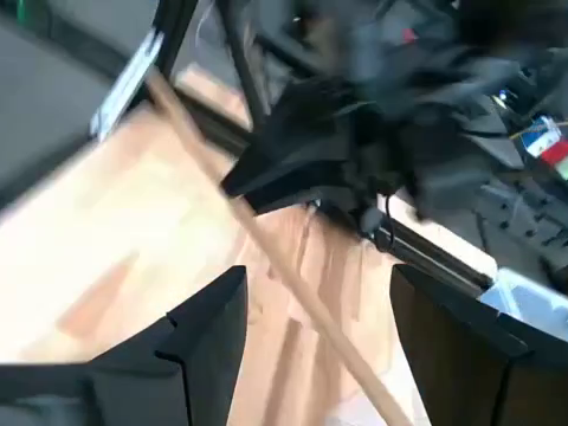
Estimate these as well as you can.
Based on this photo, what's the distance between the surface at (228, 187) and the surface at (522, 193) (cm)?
397 centimetres

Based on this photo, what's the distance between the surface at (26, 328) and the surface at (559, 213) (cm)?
426 centimetres

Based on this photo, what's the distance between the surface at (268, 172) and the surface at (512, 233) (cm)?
363 centimetres

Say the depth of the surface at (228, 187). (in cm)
23 centimetres

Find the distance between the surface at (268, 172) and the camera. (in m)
0.22 metres

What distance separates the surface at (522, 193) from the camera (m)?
3.50 metres

